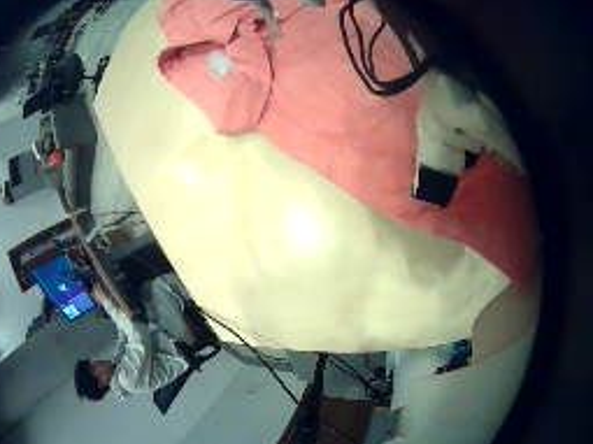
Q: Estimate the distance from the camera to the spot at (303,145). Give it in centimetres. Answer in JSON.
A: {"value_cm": 17.2}
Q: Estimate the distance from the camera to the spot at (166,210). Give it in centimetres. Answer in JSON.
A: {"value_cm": 26.1}
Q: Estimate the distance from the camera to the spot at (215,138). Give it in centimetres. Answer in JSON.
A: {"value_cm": 19.8}
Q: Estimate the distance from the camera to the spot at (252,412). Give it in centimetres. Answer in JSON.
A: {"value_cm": 89.0}
